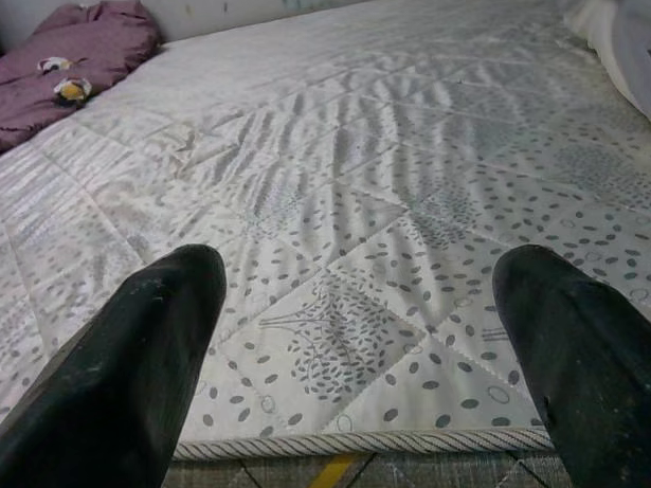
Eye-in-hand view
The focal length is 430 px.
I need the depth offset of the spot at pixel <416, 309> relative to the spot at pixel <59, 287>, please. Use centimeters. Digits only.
-11.3
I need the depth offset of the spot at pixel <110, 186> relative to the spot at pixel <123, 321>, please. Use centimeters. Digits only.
49.5
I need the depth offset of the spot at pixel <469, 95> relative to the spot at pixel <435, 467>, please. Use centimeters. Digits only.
34.0
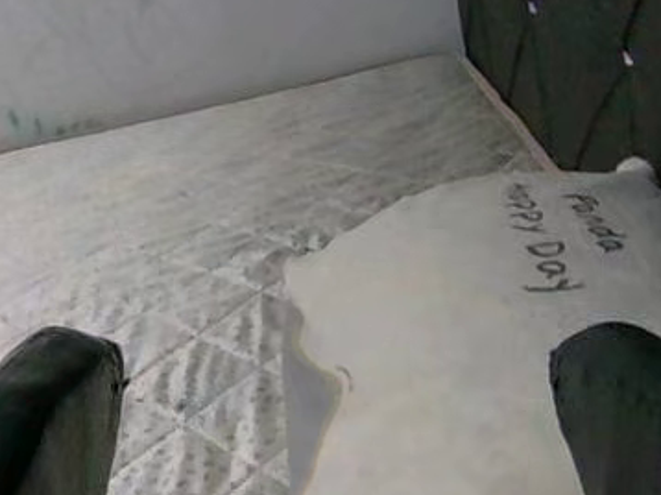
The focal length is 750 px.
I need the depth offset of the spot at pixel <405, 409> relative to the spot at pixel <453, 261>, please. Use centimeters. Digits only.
-8.9
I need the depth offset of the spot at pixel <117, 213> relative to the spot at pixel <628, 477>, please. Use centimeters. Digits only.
98.5
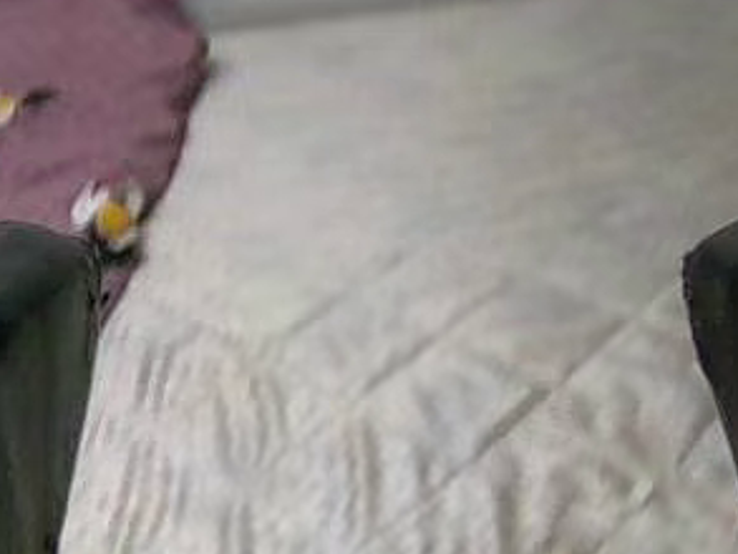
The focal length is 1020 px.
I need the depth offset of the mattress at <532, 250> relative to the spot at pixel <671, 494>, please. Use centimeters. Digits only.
22.2
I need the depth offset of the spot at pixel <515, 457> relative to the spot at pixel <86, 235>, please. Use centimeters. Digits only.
-23.1
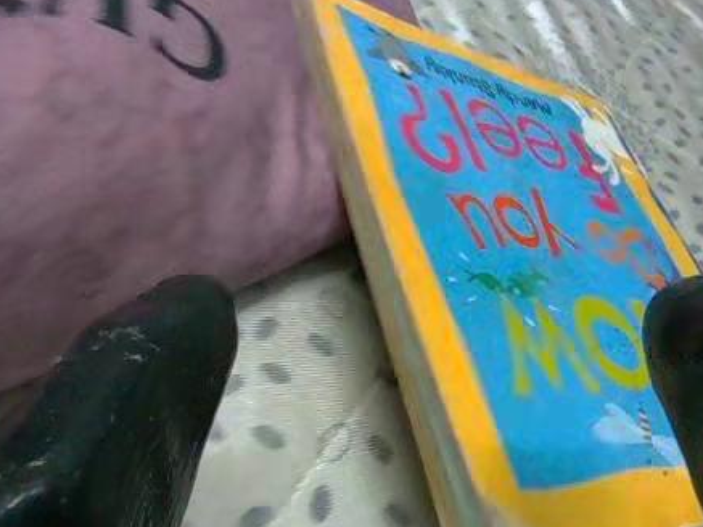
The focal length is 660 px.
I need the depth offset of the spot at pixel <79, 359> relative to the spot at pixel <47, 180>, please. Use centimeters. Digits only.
-5.1
